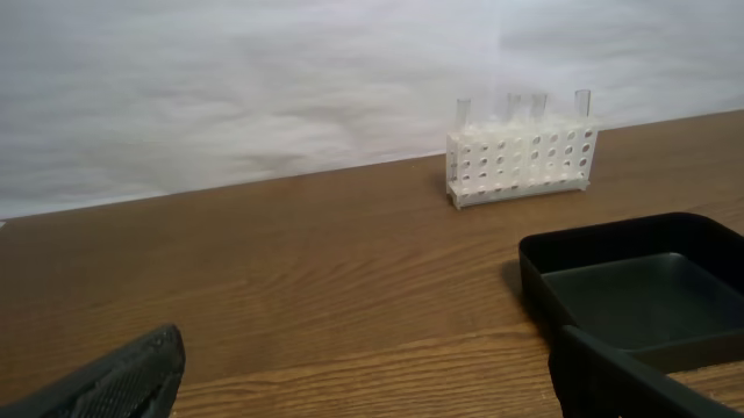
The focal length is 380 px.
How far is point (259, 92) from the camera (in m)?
0.567
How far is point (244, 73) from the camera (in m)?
0.551
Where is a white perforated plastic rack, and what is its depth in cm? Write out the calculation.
Pixel: (517, 157)
Endpoints: (446, 156), (596, 140)
Size in the image = sqrt((596 - 446)^2 + (156 - 140)^2) = 151 px
Actual size ≈ 18.3 cm
Depth = focal length * actual size / size in the image = 380 * 18.3 / 151 = 46.1 cm
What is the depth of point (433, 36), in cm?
55.6
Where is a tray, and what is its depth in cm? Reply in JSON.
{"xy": [636, 279], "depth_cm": 34.4}
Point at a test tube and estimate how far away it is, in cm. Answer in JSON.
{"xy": [582, 100], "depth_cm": 62.4}
